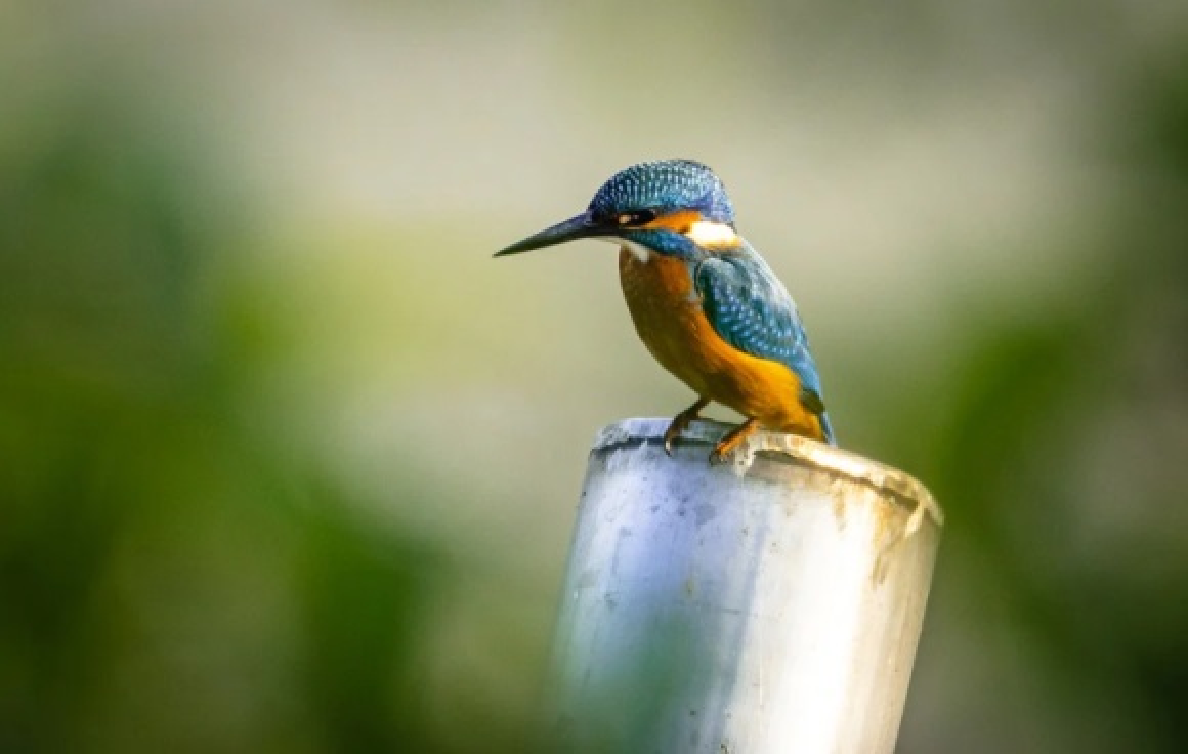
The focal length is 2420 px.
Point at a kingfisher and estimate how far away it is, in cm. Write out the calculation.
Pixel: (701, 300)
Opposite edges: (611, 177), (832, 443)
Span in pixels = √((832 - 611)² + (443 - 177)²) = 346 px
Actual span ≈ 9.7 cm
Depth = focal length × actual span / span in pixels = 2420 × 9.7 / 346 = 67.8 cm
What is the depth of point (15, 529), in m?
0.389
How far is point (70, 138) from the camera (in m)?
0.430
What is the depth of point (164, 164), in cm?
44.0
